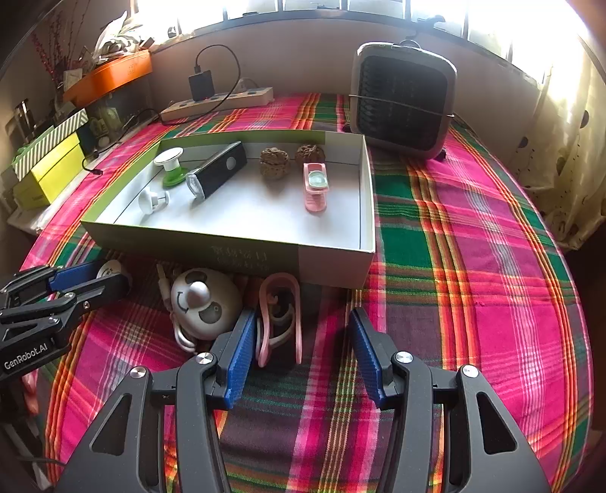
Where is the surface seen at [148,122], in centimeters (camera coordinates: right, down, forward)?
(-39.7, -34.2, 43.8)

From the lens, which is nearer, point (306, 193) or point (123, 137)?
point (306, 193)

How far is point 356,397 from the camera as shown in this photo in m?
0.10

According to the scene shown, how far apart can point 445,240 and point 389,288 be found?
0.233ft

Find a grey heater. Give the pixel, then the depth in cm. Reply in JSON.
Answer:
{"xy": [402, 99], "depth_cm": 18.7}

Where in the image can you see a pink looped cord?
[280,319]

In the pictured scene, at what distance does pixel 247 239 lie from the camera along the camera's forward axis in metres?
0.11

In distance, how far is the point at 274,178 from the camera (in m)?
0.20

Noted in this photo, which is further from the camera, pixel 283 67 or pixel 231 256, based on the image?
pixel 283 67

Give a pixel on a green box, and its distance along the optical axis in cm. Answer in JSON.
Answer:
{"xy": [189, 247], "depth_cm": 12.9}

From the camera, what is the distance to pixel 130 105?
0.40 metres

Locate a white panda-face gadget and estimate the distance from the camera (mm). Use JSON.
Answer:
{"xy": [205, 303], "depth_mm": 111}

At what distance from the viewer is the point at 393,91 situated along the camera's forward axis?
185mm

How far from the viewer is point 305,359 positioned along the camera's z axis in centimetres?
11.3

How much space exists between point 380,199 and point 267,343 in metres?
0.15

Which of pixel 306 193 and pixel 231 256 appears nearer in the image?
pixel 231 256

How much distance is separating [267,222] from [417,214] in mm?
123

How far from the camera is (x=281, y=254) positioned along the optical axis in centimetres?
11.9

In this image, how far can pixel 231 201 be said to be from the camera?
7.51 inches

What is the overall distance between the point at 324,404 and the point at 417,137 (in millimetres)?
255

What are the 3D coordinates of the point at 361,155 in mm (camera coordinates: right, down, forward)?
(56, -91, 198)
